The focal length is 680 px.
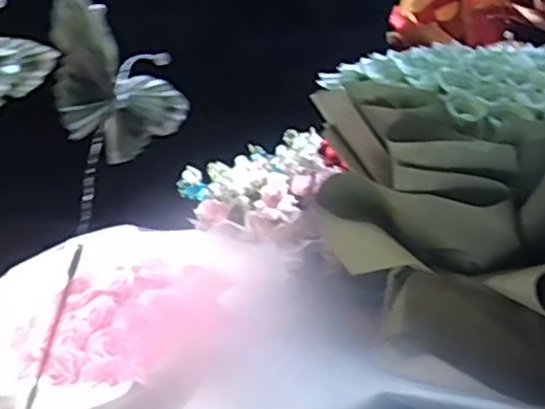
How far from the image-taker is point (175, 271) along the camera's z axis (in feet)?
3.75

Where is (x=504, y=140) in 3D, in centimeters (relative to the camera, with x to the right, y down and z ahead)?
(23.0, -6.4, 65.6)

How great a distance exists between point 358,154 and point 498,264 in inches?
8.57

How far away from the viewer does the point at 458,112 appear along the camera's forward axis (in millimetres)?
678

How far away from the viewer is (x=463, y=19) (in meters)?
1.72

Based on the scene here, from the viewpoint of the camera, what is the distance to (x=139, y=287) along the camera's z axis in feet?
3.44

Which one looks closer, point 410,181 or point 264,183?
point 410,181

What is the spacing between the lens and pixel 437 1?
1762mm

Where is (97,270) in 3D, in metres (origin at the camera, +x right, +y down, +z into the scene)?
(-0.273, 0.103, 1.103)

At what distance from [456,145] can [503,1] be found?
46.33 inches

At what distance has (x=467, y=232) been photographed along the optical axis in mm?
734

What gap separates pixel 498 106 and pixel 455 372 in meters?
0.30

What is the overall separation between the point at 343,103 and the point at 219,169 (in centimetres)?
78.0

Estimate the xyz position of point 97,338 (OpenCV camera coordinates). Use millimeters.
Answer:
(-229, 177, 928)

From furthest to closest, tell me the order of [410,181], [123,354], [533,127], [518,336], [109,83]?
1. [123,354]
2. [518,336]
3. [410,181]
4. [533,127]
5. [109,83]

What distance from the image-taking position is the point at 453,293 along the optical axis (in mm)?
851

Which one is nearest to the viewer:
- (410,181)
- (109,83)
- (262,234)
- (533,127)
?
(109,83)

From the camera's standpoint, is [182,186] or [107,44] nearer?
[107,44]

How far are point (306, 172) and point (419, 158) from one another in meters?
0.88

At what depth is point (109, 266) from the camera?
1.12 metres

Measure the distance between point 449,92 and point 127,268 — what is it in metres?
0.63

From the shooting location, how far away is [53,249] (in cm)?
120.1

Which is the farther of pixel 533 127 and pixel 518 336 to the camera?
pixel 518 336
